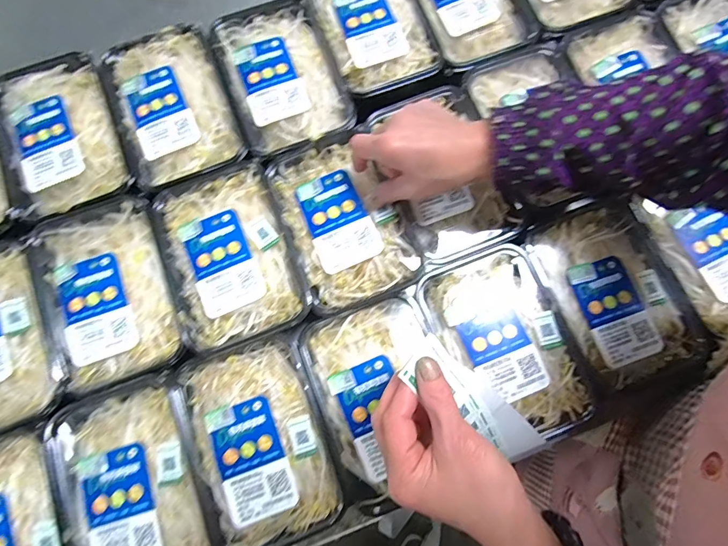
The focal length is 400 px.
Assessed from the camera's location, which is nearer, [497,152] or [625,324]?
[497,152]

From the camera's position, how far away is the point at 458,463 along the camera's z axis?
245 mm

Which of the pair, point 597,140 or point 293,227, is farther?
point 293,227

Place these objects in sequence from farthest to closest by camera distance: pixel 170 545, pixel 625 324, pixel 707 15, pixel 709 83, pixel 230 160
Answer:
pixel 707 15 → pixel 230 160 → pixel 625 324 → pixel 170 545 → pixel 709 83

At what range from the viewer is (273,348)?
1.300 feet

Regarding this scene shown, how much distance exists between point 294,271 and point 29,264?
271mm

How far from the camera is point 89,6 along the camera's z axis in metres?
0.545

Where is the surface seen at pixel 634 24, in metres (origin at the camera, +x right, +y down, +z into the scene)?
(0.314, -0.288, 0.460)

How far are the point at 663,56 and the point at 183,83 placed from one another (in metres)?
0.539

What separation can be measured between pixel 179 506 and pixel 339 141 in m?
0.381

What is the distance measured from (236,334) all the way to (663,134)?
0.386m

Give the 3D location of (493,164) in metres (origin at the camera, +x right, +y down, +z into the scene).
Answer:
(0.102, -0.085, 0.311)

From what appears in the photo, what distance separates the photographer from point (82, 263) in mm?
394

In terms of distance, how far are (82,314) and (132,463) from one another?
14.8 cm

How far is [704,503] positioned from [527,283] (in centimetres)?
20.9

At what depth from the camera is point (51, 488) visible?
0.361 meters

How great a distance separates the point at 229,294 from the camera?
38.5 centimetres

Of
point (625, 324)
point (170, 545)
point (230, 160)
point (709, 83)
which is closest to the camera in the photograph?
point (709, 83)

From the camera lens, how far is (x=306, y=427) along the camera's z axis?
0.367 meters

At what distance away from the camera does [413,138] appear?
0.324 metres

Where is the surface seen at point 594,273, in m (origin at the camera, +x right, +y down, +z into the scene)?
(0.228, 0.000, 0.393)

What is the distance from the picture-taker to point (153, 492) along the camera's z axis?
1.150ft

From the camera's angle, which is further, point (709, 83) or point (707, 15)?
point (707, 15)
